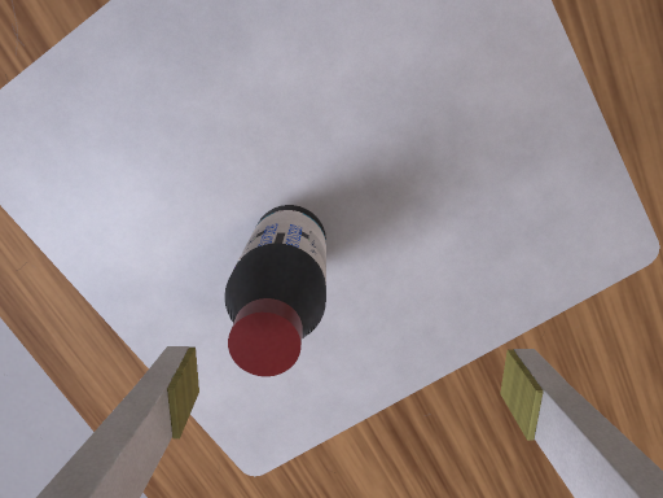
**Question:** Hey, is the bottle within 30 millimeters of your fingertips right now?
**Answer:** No

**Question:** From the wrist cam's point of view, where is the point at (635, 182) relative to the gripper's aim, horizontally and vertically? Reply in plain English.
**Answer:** Jog 202 millimeters right and 33 millimeters up.

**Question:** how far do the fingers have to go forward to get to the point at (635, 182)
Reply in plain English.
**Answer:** Estimated 173 millimeters.

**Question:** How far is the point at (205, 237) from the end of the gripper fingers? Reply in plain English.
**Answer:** 197 millimeters.

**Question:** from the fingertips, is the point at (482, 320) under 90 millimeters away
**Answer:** No

